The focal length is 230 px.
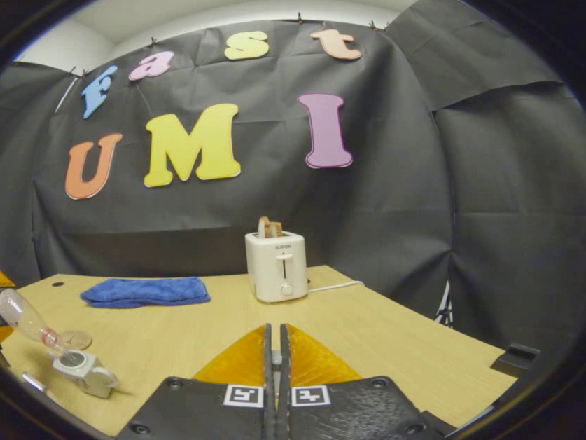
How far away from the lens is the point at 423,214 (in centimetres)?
70.6

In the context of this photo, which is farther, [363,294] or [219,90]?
[219,90]

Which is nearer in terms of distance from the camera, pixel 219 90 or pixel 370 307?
pixel 370 307

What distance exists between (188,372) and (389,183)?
2.533 ft

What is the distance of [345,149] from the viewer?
2.384 feet

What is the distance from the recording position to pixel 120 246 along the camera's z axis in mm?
686

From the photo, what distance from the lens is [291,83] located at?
28.60 inches

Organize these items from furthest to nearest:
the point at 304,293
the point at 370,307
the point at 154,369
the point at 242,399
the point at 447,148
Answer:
the point at 447,148 > the point at 304,293 > the point at 370,307 > the point at 154,369 > the point at 242,399

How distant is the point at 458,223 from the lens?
2.156 feet

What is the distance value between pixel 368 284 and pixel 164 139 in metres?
0.938

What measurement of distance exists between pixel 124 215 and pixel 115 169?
0.216 m

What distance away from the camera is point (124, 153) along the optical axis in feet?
2.264

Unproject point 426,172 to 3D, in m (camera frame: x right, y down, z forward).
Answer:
(0.465, -0.200, 0.695)

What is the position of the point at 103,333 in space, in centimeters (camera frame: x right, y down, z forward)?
(-37.1, 24.3, 28.2)

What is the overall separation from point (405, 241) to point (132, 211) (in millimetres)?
969

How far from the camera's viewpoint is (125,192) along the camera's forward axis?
2.265ft

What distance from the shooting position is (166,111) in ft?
2.315

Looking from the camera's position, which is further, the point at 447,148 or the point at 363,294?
the point at 447,148

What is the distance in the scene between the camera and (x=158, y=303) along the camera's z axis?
46.7cm

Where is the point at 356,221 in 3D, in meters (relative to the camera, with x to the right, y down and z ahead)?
(0.212, 0.000, 0.749)

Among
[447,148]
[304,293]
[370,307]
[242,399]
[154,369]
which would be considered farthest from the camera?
[447,148]

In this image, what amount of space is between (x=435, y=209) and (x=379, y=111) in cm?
43.1

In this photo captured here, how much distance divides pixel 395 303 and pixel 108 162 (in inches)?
43.00
